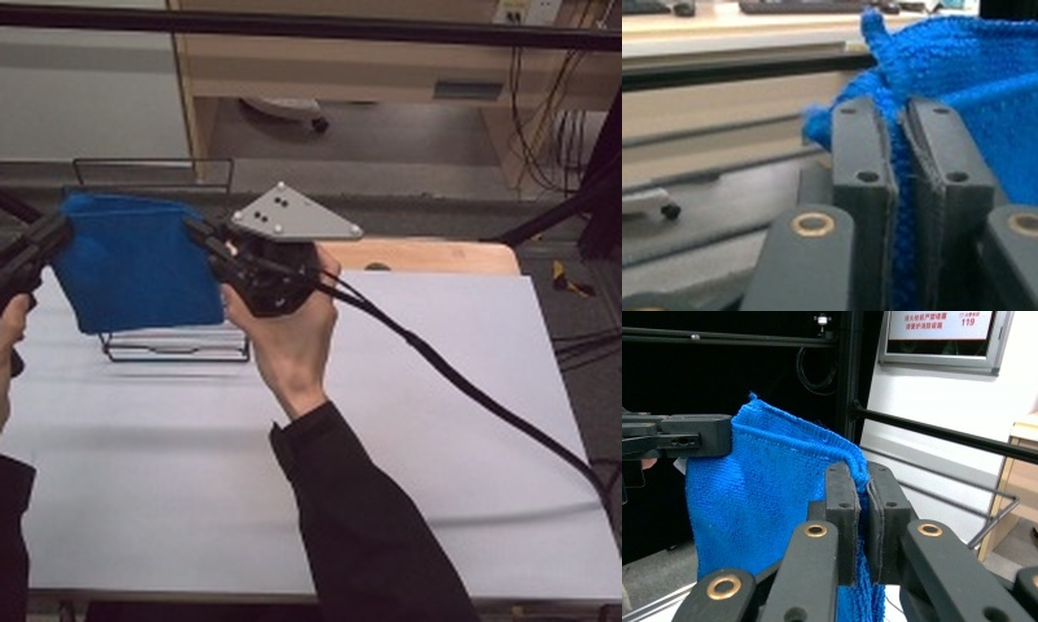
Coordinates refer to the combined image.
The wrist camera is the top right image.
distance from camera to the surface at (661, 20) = 139.4 centimetres
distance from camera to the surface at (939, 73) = 10.2 centimetres
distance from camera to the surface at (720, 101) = 146.9 centimetres
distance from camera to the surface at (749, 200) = 198.3 centimetres
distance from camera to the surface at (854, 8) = 174.0 centimetres
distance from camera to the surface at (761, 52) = 143.0 centimetres
